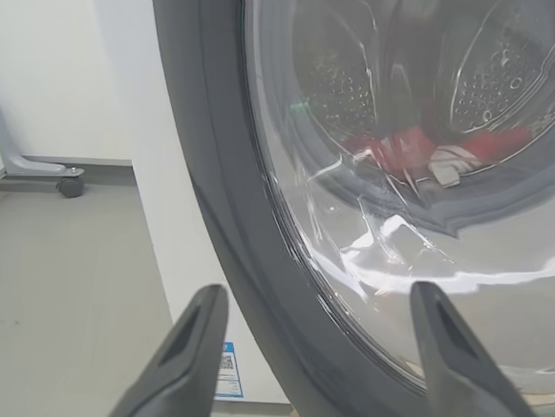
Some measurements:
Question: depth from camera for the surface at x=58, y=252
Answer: 92.0 centimeters

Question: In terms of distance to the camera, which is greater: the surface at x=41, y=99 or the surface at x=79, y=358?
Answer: the surface at x=41, y=99

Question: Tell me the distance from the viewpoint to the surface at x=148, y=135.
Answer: 39.7 centimeters

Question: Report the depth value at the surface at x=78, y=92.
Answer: 103.9 centimeters

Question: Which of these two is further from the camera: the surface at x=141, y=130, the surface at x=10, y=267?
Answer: the surface at x=10, y=267

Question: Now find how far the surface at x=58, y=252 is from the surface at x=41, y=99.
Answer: 37.1 centimeters

